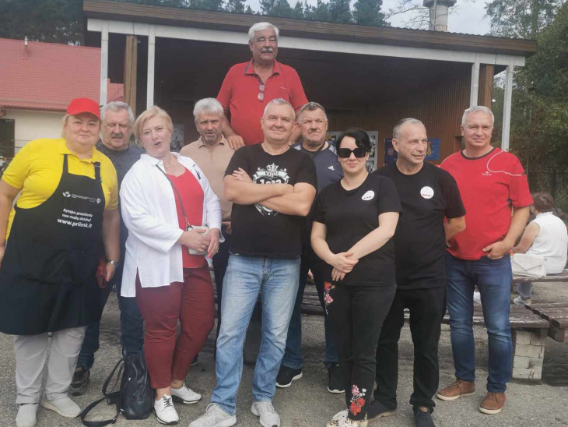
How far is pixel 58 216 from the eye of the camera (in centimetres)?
291

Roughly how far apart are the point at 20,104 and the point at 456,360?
2588 centimetres

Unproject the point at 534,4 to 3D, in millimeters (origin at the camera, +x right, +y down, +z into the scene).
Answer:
(13595, -11384, 29154)

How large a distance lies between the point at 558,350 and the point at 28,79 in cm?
2767

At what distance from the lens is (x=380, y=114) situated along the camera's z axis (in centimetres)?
1290

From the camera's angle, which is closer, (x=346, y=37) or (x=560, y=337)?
(x=560, y=337)

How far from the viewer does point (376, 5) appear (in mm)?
54765

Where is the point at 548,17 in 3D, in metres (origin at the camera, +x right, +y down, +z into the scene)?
(14.24, -10.55, 28.90)

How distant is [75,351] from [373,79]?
9.06 meters

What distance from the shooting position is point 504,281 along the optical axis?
343cm

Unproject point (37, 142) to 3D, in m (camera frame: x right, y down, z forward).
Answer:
(-1.39, -0.40, 2.95)

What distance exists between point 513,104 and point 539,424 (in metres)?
24.6

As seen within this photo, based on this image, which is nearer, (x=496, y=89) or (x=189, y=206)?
(x=189, y=206)

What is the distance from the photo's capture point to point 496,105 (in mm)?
30023

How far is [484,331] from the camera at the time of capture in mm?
5404

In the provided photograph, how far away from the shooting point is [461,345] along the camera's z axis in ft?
11.8

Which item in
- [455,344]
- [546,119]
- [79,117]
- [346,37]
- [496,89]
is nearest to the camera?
[79,117]

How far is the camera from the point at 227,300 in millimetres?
3179

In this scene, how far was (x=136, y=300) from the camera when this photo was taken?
322cm

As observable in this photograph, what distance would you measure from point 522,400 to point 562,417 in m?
0.29

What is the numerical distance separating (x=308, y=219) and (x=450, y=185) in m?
0.88

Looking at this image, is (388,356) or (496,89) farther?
(496,89)

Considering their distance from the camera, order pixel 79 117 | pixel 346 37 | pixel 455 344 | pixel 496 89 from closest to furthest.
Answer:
1. pixel 79 117
2. pixel 455 344
3. pixel 346 37
4. pixel 496 89
